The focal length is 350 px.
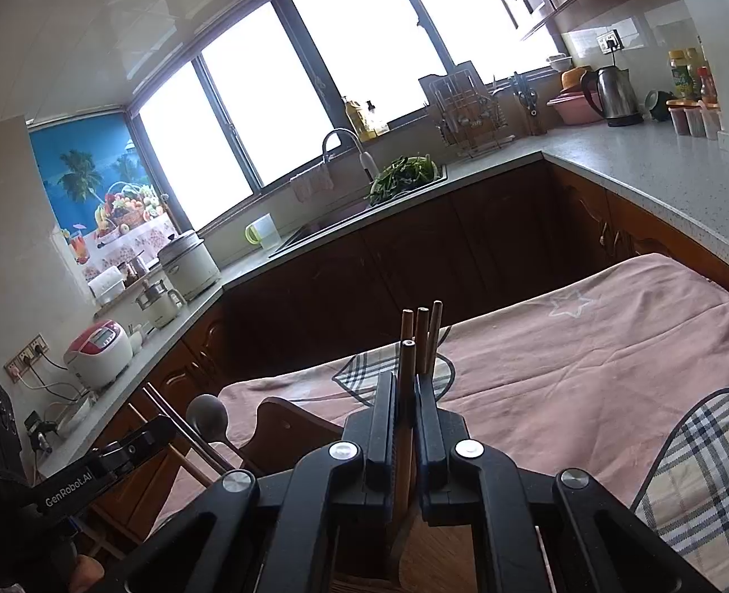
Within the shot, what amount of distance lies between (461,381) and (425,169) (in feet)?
3.645

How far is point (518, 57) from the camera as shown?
135.1 centimetres

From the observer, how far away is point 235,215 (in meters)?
1.946

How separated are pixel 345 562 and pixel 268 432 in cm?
8.6

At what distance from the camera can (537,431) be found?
0.265 m

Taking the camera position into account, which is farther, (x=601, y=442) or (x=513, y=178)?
(x=513, y=178)

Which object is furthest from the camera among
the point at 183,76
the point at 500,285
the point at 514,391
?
the point at 183,76

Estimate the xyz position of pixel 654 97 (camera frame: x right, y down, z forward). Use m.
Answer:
(0.917, -0.652, 0.675)

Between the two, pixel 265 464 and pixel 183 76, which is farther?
pixel 183 76

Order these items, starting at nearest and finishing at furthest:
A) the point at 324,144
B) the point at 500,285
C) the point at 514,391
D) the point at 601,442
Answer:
the point at 601,442 → the point at 514,391 → the point at 500,285 → the point at 324,144

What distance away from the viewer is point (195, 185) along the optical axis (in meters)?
2.101

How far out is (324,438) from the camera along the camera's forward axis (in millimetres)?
169

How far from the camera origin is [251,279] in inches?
56.61

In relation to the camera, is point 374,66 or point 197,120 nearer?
point 374,66

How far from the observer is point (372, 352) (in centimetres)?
51.4

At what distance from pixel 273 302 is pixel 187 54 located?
177.9cm

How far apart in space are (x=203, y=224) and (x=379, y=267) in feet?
5.089

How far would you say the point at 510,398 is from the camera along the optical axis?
316 mm

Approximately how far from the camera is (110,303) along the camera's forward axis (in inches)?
55.50

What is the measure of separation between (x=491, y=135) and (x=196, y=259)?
4.910ft

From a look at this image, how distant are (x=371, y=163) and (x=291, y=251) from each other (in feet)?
1.859

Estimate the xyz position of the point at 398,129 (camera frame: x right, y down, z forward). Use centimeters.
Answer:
(15.2, -80.5, 153.2)

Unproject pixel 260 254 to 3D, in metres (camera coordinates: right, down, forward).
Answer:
(-0.521, -0.206, 1.670)
